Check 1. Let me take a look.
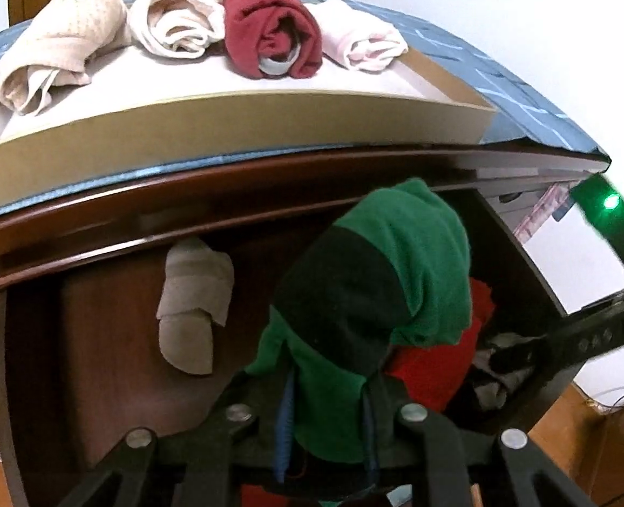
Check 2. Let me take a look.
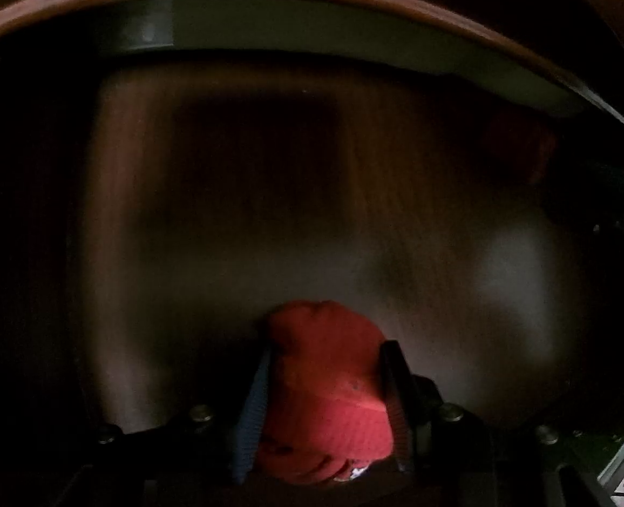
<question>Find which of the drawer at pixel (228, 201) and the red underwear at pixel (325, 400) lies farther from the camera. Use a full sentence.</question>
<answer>Seen from the camera, of the drawer at pixel (228, 201) and the red underwear at pixel (325, 400) the further one is the drawer.</answer>
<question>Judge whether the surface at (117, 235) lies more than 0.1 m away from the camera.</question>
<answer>Yes.</answer>
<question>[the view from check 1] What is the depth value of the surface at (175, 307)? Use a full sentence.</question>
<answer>Seen from the camera, the surface at (175, 307) lies at a depth of 0.227 m.</answer>
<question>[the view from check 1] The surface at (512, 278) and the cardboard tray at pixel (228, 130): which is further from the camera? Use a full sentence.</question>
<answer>Of the surface at (512, 278) and the cardboard tray at pixel (228, 130), the one with the larger depth is the surface at (512, 278).</answer>
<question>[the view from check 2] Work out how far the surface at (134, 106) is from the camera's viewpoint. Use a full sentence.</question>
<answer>The distance between the lens and the surface at (134, 106) is 0.140 m.</answer>
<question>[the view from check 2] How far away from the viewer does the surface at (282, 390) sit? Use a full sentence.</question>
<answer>The estimated depth of the surface at (282, 390) from the camera is 0.110 m.</answer>
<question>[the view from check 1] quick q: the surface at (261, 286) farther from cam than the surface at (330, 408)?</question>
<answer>Yes.</answer>
